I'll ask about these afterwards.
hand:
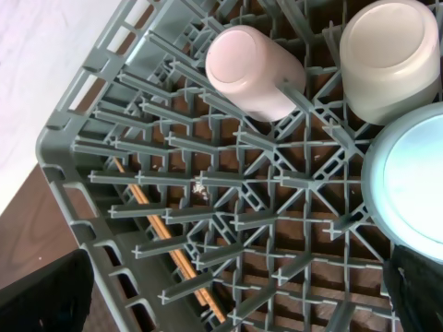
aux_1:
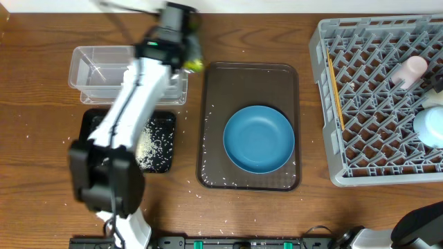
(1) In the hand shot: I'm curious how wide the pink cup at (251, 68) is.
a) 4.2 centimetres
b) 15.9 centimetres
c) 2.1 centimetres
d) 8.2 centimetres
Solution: d
